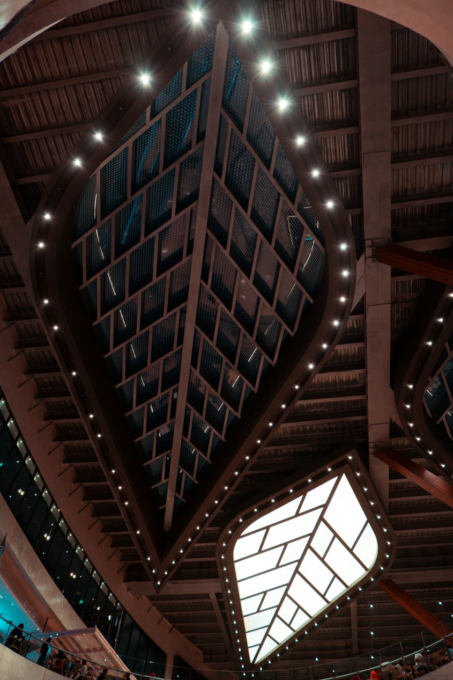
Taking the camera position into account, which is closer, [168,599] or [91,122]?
[91,122]

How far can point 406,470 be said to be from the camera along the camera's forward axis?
925 inches

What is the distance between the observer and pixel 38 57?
1394 centimetres

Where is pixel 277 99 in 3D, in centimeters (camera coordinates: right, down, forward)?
(127, -592, 1359)

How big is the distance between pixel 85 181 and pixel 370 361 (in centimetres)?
1225

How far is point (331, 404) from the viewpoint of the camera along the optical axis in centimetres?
2479

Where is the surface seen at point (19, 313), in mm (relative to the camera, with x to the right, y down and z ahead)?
(-7919, -1011, 21469)

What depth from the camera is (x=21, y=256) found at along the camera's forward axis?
17.5 m

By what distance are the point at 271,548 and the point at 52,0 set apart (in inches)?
1131

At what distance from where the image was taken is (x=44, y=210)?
51.8 ft

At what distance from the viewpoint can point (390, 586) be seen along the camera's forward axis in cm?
3024

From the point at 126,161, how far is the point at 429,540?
2656 cm

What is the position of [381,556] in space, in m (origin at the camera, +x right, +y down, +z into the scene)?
(7.91, 11.00, 28.65)

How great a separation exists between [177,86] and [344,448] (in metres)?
16.8

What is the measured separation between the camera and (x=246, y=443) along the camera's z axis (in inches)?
882

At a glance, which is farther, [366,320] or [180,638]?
[180,638]

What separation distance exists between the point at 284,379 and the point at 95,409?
23.7 feet

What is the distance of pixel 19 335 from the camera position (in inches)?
883

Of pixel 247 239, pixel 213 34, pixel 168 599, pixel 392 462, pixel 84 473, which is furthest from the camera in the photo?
pixel 168 599

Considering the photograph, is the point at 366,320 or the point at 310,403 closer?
the point at 366,320

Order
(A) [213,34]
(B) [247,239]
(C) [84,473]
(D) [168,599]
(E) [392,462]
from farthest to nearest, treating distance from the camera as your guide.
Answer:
(D) [168,599] → (C) [84,473] → (E) [392,462] → (B) [247,239] → (A) [213,34]

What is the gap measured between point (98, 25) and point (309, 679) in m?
21.7

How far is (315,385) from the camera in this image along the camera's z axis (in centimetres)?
2394
